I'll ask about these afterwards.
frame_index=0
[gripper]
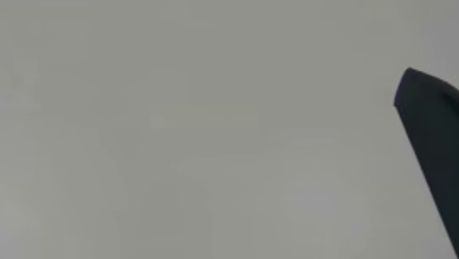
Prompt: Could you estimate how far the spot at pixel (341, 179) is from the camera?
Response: roughly 29.8cm

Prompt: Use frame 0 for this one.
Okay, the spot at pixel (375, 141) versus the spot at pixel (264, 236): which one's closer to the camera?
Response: the spot at pixel (264, 236)

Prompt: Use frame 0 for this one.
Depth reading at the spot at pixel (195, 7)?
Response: roughly 39.8cm

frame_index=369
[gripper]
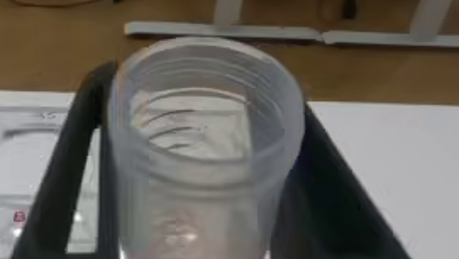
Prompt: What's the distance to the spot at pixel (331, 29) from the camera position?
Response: roughly 178.4cm

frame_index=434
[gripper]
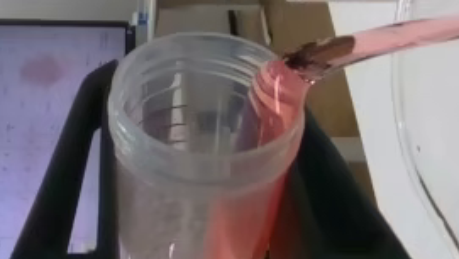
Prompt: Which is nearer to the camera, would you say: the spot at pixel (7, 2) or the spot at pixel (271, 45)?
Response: the spot at pixel (271, 45)

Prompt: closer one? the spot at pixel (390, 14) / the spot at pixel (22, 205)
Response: the spot at pixel (390, 14)

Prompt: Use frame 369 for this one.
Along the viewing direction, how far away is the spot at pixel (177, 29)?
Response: roughly 160.6cm

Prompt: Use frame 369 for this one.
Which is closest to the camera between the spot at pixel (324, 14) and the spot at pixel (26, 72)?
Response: the spot at pixel (26, 72)

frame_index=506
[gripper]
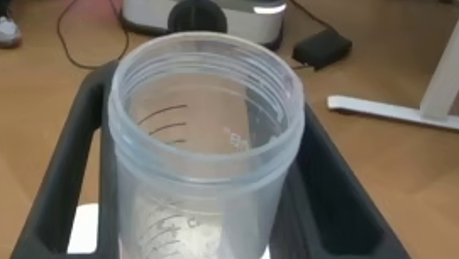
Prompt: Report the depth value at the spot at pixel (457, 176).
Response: roughly 158.5cm

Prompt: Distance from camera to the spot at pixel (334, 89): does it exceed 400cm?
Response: no

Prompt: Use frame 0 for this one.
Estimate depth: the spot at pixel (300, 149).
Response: roughly 31.0cm

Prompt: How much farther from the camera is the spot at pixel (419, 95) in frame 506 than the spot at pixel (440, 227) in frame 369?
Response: 164.1cm

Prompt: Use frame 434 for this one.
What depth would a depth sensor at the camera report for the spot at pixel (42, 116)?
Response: roughly 306.6cm

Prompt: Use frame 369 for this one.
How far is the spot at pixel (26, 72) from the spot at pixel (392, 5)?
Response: roughly 125.7cm

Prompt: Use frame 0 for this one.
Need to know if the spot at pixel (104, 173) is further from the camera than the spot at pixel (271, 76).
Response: no

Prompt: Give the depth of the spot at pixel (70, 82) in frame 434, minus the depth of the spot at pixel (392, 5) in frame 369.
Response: 124.2cm

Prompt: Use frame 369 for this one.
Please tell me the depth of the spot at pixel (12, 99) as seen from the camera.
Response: roughly 25.0cm

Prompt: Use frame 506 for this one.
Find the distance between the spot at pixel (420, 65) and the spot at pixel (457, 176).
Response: roughly 57.3cm

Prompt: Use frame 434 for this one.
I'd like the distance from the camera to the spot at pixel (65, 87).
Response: roughly 318.0cm

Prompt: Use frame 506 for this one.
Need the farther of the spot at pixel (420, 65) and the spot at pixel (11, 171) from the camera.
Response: the spot at pixel (420, 65)

